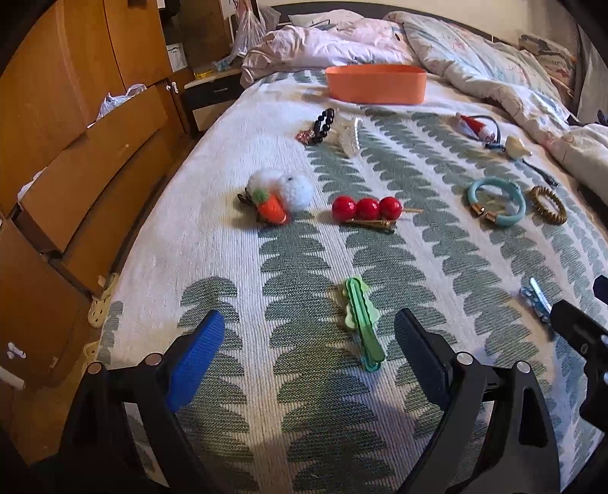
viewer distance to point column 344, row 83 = 0.346 m
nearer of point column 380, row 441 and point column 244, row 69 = point column 380, row 441
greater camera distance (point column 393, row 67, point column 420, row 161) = point column 393, row 67
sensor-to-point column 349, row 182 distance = 0.218 m
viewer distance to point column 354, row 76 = 0.327 m
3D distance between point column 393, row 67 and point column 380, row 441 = 0.615 m
